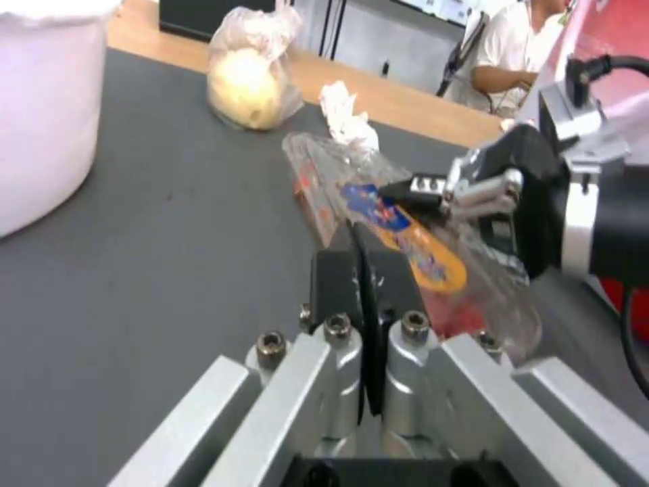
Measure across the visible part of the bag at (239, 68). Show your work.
Physical size ≈ 8.3 cm
Edges: (208, 68), (288, 68)
Size in the image = 288 − 208 = 80 px
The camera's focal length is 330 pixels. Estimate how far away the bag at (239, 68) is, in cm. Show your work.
Depth = focal length × physical size / size in the image = 330 × 8.3 / 80 = 34.2 cm
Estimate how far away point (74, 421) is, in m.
0.132
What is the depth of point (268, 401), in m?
0.070
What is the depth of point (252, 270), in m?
0.219
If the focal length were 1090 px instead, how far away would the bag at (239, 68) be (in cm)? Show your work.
Depth = focal length × physical size / size in the image = 1090 × 8.3 / 80 = 113.1 cm
